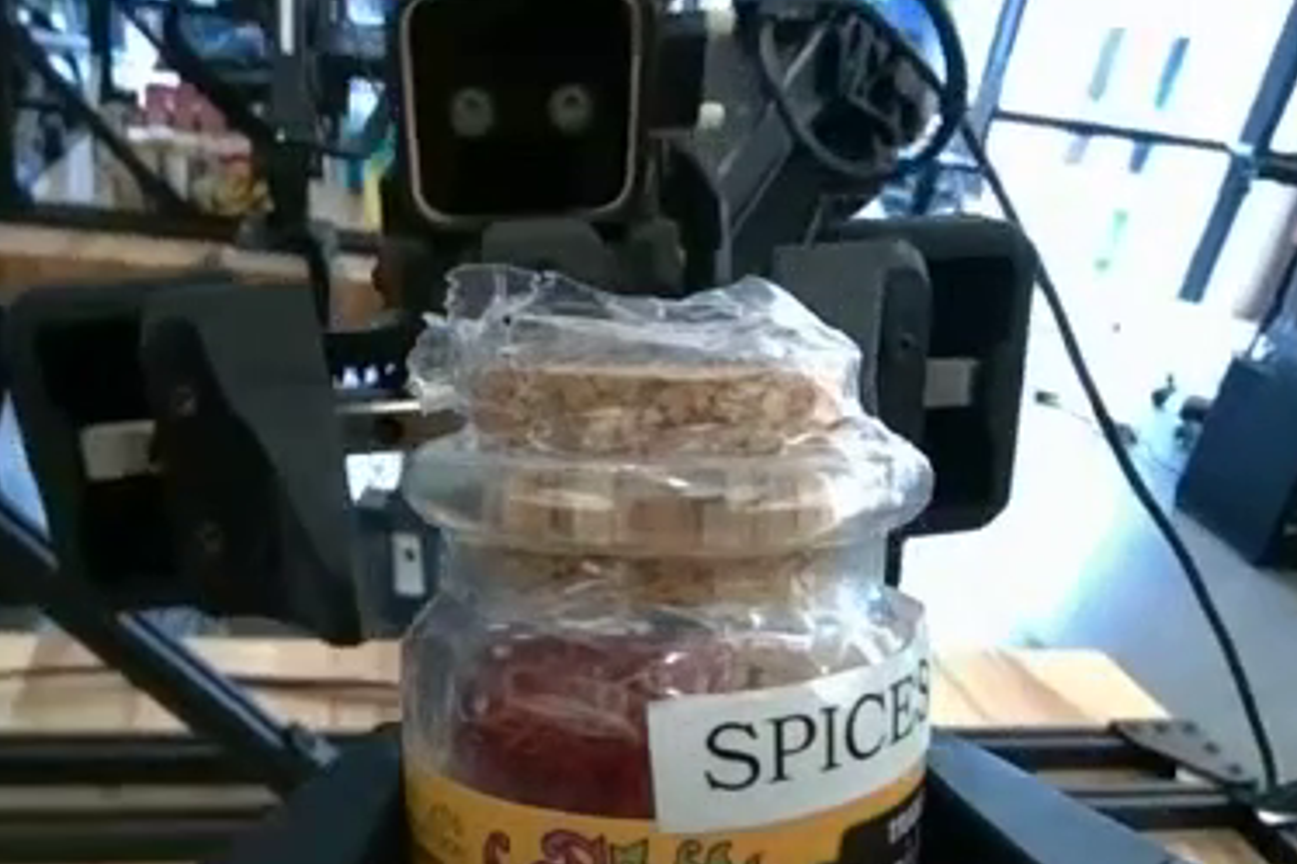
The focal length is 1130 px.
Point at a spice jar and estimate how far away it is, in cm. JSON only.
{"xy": [671, 643], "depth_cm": 7.4}
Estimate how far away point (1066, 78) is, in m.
3.946
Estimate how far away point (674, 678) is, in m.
0.074
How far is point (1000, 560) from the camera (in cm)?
296.6
